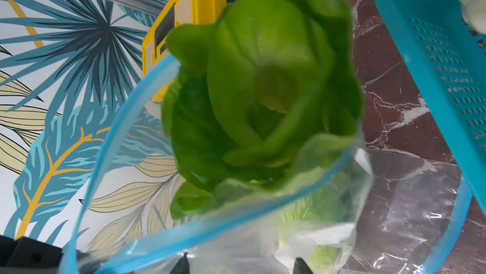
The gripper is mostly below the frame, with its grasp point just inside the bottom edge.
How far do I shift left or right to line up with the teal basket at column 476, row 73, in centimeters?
Right 25.7 centimeters
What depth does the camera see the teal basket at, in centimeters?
22.7 centimeters
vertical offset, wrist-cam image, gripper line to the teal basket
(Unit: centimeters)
Up 5.5 centimeters
